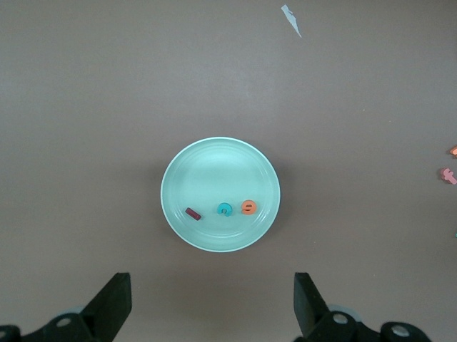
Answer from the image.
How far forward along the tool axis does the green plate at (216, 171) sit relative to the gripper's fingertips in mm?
310
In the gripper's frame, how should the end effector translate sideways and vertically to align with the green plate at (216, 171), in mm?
left by 14, up by 40
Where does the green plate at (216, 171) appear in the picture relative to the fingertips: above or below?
above
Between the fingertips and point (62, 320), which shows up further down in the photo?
point (62, 320)
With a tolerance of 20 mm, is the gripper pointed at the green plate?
no
